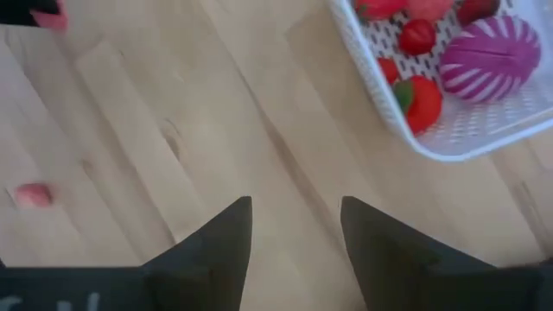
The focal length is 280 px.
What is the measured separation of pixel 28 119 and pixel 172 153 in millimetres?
155

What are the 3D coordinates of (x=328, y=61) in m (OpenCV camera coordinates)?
(0.046, -0.080, 0.232)

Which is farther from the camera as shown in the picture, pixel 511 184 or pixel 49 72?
pixel 49 72

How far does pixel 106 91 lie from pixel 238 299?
10.08 inches

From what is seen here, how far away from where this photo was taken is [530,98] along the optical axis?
17.5 cm

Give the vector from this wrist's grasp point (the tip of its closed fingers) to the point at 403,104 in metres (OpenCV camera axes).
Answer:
(0.081, -0.057, 0.090)

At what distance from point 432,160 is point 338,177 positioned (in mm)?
78

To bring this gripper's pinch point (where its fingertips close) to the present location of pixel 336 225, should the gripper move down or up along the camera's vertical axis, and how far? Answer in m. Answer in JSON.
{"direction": "down", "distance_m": 0.041}

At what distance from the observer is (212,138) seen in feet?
0.834

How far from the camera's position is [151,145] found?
26.3 centimetres

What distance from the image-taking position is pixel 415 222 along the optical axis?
0.782 feet

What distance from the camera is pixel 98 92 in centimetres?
26.4

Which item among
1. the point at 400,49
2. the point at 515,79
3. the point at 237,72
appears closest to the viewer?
the point at 515,79

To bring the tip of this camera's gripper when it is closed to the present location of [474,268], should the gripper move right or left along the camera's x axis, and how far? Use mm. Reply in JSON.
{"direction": "right", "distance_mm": 30}

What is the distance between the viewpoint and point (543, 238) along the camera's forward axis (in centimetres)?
22.6

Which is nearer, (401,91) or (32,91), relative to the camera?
(401,91)

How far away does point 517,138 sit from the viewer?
0.153 meters

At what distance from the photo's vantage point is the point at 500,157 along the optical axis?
223 mm

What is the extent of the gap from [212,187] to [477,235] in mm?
232

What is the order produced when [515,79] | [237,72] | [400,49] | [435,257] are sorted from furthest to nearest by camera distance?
[237,72], [400,49], [515,79], [435,257]

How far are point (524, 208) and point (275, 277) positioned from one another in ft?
0.713

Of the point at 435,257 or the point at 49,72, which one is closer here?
the point at 435,257

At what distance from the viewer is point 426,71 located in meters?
0.216

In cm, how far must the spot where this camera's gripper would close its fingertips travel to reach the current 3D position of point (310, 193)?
14.1

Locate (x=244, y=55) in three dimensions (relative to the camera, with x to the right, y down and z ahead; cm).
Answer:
(-2.5, -8.8, 24.1)

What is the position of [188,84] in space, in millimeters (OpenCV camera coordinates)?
(-76, -66, 251)

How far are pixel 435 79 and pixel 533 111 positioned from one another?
0.230ft
